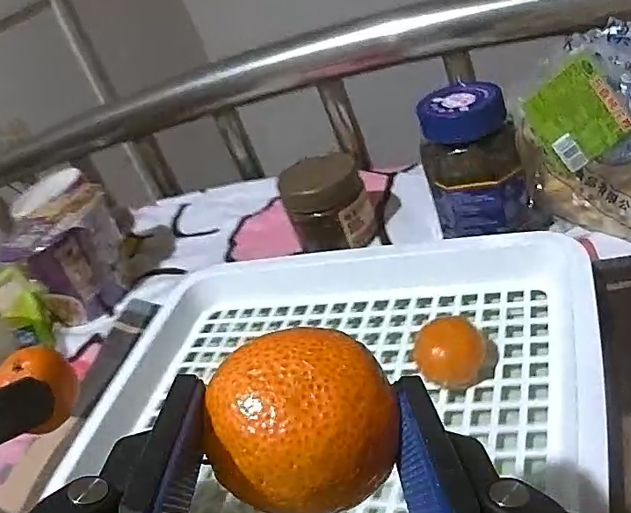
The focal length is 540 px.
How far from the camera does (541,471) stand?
0.235 metres

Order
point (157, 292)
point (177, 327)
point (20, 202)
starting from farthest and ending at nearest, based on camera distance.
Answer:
point (20, 202) > point (157, 292) > point (177, 327)

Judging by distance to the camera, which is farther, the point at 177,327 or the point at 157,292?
the point at 157,292

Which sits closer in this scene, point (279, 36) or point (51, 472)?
point (51, 472)

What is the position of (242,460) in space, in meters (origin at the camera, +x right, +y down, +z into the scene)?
(-0.014, 0.039, 0.098)

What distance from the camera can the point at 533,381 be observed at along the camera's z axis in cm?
27.9

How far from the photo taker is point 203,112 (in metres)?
0.641

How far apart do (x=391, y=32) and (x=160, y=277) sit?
0.346 metres

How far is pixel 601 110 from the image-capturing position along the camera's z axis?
32.1cm

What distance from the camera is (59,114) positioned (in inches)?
47.20

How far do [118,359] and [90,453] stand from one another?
0.132m

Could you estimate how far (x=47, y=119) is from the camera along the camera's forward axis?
3.829ft

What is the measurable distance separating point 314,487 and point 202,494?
229mm

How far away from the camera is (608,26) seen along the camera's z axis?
0.997ft

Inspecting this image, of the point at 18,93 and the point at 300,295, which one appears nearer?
the point at 300,295

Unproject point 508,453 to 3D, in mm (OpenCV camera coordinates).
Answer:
(99, 100, 250)

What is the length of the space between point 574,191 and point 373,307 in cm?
17.0

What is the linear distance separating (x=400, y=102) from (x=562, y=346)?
4.789 ft

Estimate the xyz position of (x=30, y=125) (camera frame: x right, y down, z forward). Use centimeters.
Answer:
(-66.7, -30.9, 111.7)

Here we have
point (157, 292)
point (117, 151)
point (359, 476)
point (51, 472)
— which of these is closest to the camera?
point (359, 476)

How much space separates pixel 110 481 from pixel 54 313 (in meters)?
0.499

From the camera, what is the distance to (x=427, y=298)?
1.199 ft

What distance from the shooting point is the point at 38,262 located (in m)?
0.473
